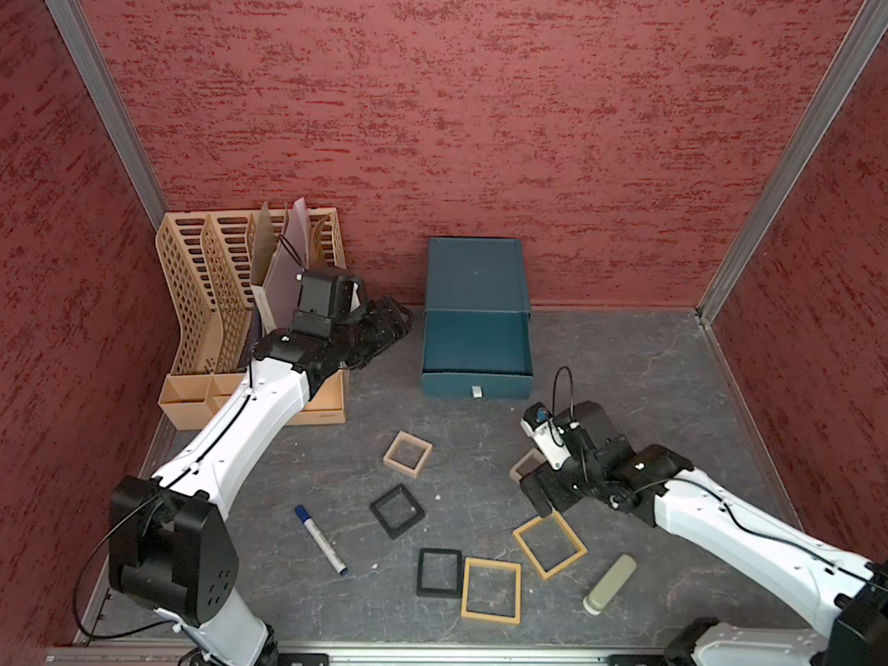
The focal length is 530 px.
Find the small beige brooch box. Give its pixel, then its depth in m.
(409, 455), 0.990 m
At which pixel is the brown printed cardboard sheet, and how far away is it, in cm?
(262, 235), 96.5 cm
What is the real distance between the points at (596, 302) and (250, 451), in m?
0.959
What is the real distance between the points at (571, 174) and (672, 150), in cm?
18.2
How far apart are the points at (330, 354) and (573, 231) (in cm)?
69.1
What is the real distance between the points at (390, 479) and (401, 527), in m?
0.098
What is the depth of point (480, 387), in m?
0.872
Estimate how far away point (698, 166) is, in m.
0.992
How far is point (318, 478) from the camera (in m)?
0.964
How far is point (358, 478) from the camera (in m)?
0.964
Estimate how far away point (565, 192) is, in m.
1.030
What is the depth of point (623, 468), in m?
0.606
